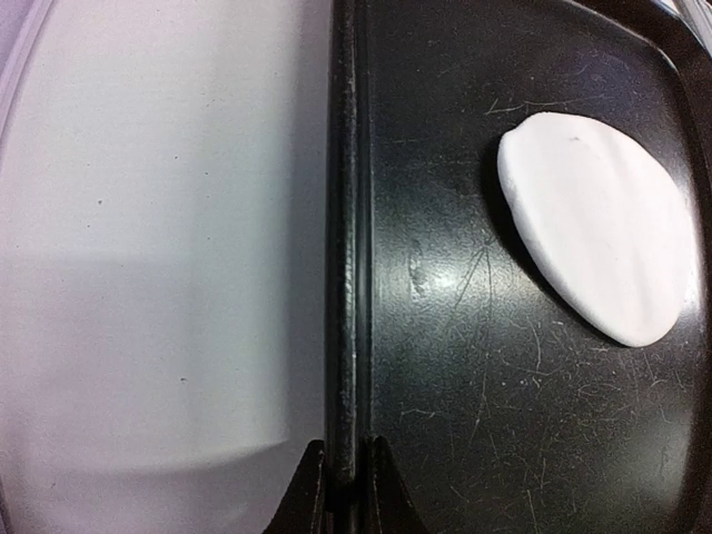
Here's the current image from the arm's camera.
Q: I'd like the distance from the camera to point 466,118. Answer in inches.
A: The camera is 4.4 inches from point 466,118.
Q: What distance is there between point 53,307 and point 497,422, in inches?
A: Close to 5.3 inches.
Q: Point 53,307 closer than 1.6 inches to the lens? Return a boolean.
A: False
Q: Let me know whether point 167,495 is farther from the camera than 1.6 inches. Return a boolean.
A: True
Q: If I'm looking through this camera, how far away is point 552,476, in inches?
A: About 4.0 inches from the camera.
Q: depth of point 247,120
Answer in inches.
A: I'd say 4.0 inches.
